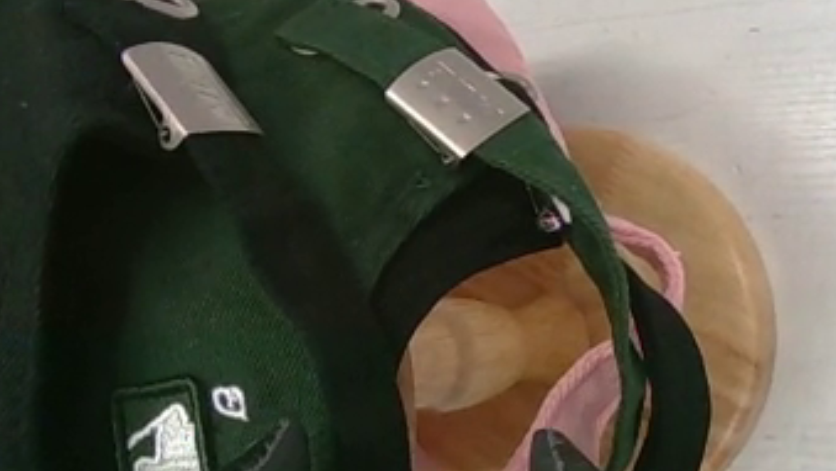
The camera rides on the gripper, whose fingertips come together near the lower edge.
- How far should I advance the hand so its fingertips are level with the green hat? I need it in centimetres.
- 3.2cm.
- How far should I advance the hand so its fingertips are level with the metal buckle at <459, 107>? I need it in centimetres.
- 6.0cm.
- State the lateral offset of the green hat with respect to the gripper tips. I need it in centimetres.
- About 5.1cm left.
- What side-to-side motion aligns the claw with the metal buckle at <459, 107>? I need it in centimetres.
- 0.6cm right.
